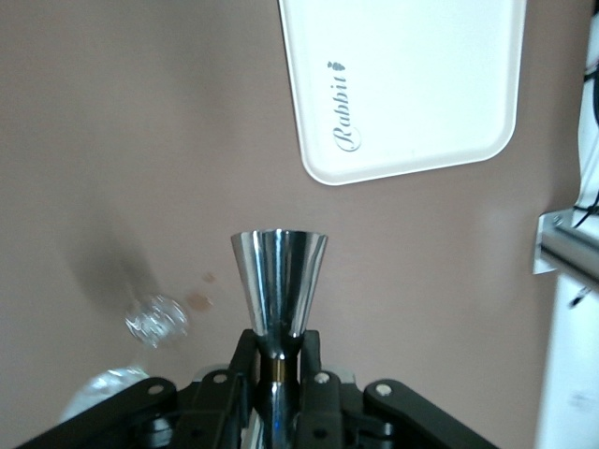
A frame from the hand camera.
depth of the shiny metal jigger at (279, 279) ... 140 mm
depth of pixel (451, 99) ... 361 mm
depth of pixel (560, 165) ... 399 mm
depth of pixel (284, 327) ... 142 mm
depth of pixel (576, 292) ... 468 mm
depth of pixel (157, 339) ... 431 mm
